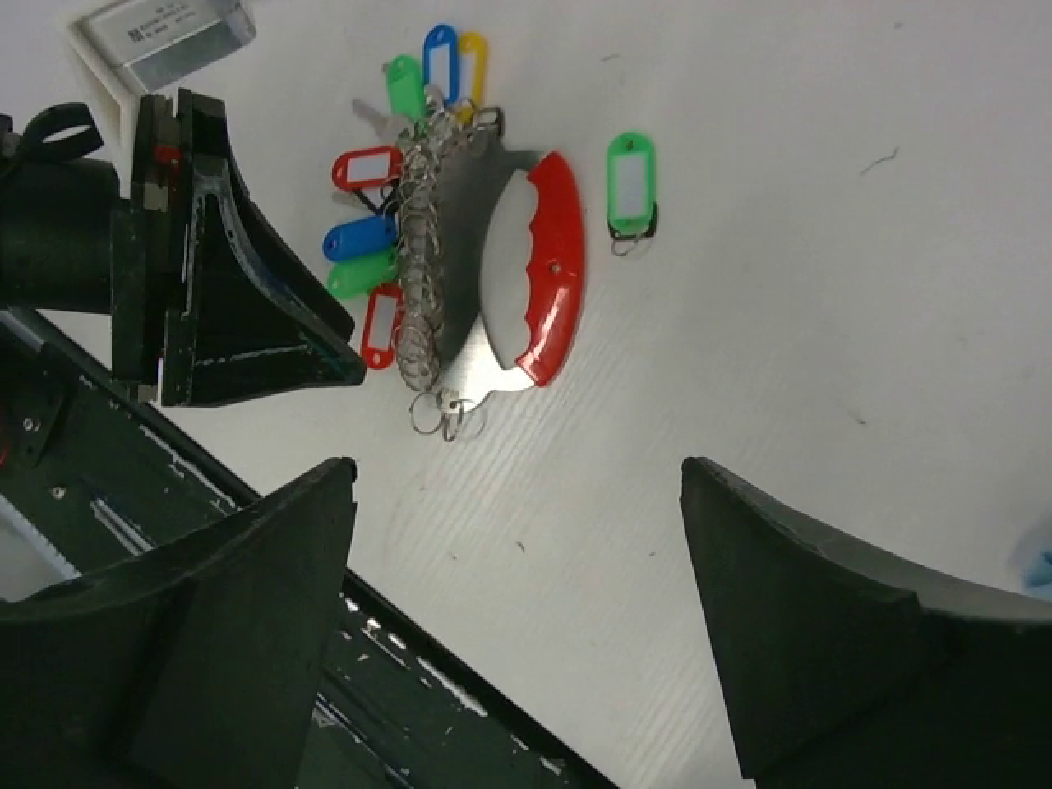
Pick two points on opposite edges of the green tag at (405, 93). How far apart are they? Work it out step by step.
Real span ~ 3.5 cm
Opposite edges: (402, 54), (408, 115)
Apparent span = sqrt((408 - 402)**2 + (115 - 54)**2) = 61 px
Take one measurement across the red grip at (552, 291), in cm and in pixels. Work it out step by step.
Real span ~ 11.5 cm
Opposite edges: (546, 384), (561, 156)
Apparent span = sqrt((561 - 546)**2 + (384 - 156)**2) = 228 px
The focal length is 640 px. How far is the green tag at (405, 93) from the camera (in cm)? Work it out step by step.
Depth = focal length * real span / apparent span = 640 * 3.5 / 61 = 36.7 cm
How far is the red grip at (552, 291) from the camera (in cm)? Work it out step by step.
Depth = focal length * real span / apparent span = 640 * 11.5 / 228 = 32.3 cm
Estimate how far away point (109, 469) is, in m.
0.428
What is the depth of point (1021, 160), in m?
0.254
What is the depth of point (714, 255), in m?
0.295
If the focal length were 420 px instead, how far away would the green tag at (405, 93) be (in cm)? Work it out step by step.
Depth = focal length * real span / apparent span = 420 * 3.5 / 61 = 24.1 cm
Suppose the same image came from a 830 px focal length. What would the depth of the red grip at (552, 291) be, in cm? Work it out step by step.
Depth = focal length * real span / apparent span = 830 * 11.5 / 228 = 41.9 cm
